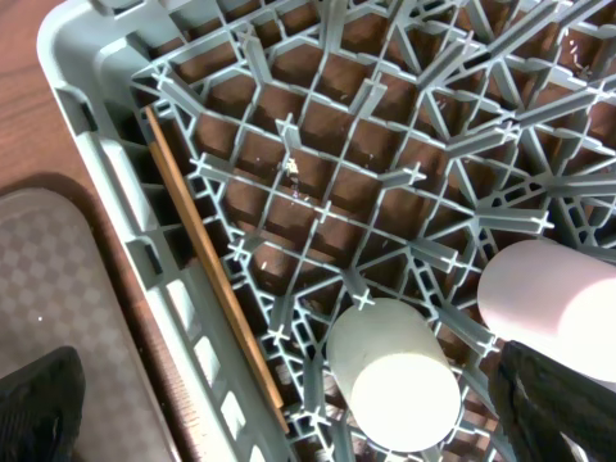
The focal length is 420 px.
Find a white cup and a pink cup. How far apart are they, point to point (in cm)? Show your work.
White cup: pixel (395, 377), depth ≈ 22.0 cm
Pink cup: pixel (574, 315), depth ≈ 21.2 cm
Offset across the image ≈ 9.7 cm
Depth offset = 22.0 - 21.2 = 0.8 cm
Distance = √(offset across the image² + depth offset²) = √(9.7² + 0.8²) = 9.7 cm
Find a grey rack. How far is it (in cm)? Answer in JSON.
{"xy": [389, 153], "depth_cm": 31.7}
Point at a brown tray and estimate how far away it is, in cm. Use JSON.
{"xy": [42, 282], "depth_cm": 34.0}
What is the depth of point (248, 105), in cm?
30.5
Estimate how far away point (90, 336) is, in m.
0.340
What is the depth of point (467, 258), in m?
0.304
